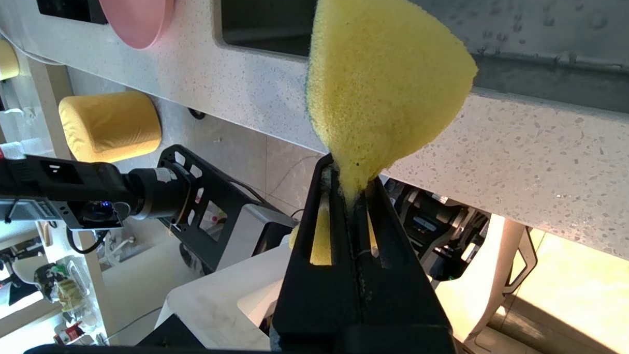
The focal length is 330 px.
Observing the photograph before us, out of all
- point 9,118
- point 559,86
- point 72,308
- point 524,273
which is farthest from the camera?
point 72,308

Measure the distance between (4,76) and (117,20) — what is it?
2.420 ft

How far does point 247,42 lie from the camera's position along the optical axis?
0.458 metres

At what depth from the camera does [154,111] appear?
7.284ft

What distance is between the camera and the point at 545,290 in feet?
3.606

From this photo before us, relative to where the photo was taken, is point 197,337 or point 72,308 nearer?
point 197,337

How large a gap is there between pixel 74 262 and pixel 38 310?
334.4 centimetres

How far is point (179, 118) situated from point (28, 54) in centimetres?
121.0

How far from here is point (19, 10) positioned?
832mm

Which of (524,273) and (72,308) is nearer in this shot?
(524,273)

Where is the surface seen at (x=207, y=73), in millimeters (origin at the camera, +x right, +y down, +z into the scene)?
(-152, -146, 472)

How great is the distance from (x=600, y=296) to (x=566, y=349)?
0.759ft

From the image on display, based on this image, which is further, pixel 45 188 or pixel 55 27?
pixel 55 27

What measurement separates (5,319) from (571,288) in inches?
193.41

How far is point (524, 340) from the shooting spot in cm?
117.5

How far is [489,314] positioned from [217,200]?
0.896 metres

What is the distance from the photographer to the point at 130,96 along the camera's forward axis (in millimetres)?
2157

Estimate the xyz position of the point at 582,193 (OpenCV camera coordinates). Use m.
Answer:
(0.203, 0.013, 0.251)

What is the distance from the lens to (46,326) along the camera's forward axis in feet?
11.748

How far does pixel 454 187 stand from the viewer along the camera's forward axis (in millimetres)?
312

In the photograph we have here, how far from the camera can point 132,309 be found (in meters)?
1.509

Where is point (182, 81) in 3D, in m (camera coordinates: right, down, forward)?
(-0.206, -0.148, 0.516)

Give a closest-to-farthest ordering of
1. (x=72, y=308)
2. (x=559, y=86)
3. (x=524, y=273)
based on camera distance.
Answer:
(x=559, y=86)
(x=524, y=273)
(x=72, y=308)
